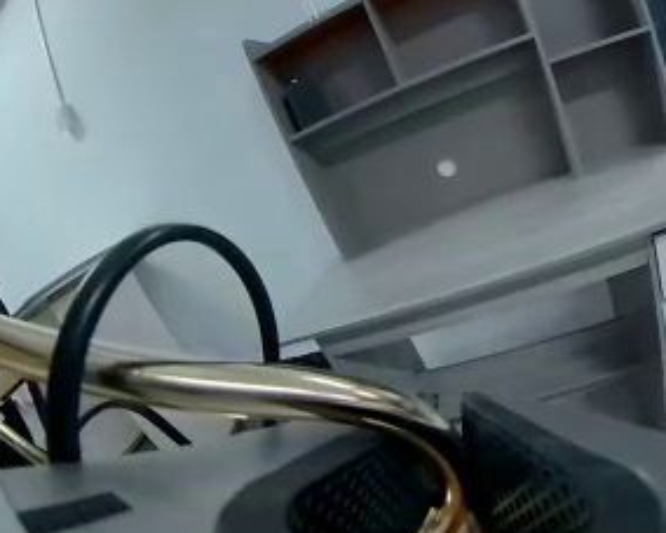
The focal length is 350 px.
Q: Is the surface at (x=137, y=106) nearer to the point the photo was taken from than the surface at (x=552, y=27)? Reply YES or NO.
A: NO
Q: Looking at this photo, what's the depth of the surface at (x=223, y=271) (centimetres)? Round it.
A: Around 118 cm
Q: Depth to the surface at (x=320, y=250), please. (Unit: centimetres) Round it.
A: Around 97 cm
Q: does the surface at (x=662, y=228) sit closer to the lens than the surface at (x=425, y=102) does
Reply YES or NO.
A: YES
